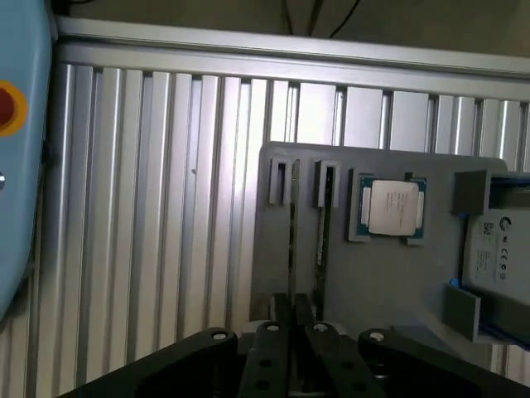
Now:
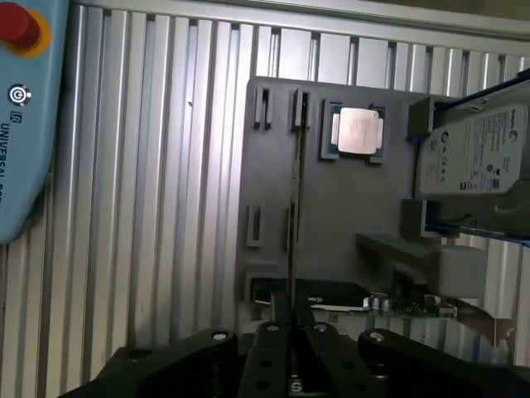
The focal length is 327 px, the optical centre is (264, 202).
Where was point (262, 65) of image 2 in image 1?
[278, 124]
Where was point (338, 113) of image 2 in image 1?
[369, 186]
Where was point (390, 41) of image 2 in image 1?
[431, 94]
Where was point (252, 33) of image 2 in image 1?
[265, 88]
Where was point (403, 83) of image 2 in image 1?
[447, 143]
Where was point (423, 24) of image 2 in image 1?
[471, 71]
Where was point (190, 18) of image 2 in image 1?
[192, 74]
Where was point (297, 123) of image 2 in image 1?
[320, 204]
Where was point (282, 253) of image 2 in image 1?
hidden
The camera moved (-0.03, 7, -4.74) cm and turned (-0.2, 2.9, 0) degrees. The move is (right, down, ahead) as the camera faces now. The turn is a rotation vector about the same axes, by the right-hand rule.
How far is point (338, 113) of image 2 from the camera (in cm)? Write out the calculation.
Same point in image 1: (369, 186)
Lens distortion: small
With the camera's turn undone = (369, 186) rotated by (0.2, -2.9, 0) degrees = (351, 185)
Parallax in y = 185 - 113 = 72 px
Pixels from centre = 185 - 202 = -17 px
Depth = (focal length · move down - pixels from centre · move ahead) / parallax = (327 · 7 - (-17) · (-4.74)) / 72 = (2289 - 80.58) / 72 = 2208.42 / 72 = 30.7 cm
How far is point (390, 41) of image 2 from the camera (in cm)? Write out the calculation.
Same point in image 1: (431, 94)
Lens distortion: small
With the camera's turn undone = (431, 94) rotated by (0.2, -2.9, 0) degrees = (411, 95)
Parallax in y = 95 - 41 = 54 px
Pixels from centre = 95 - 202 = -107 px
Depth = (focal length · move down - pixels from centre · move ahead) / parallax = (327 · 7 - (-107) · (-4.74)) / 54 = (2289 - 507.18) / 54 = 1781.82 / 54 = 33.0 cm
